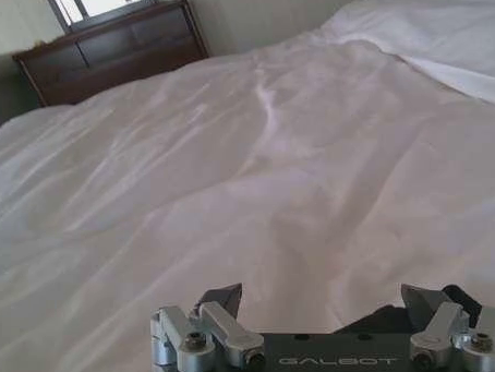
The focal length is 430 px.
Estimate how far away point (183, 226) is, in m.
0.401
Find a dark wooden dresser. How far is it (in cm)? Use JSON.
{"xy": [156, 39], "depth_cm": 271.0}
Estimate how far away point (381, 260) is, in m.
0.286
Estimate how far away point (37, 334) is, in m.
0.321
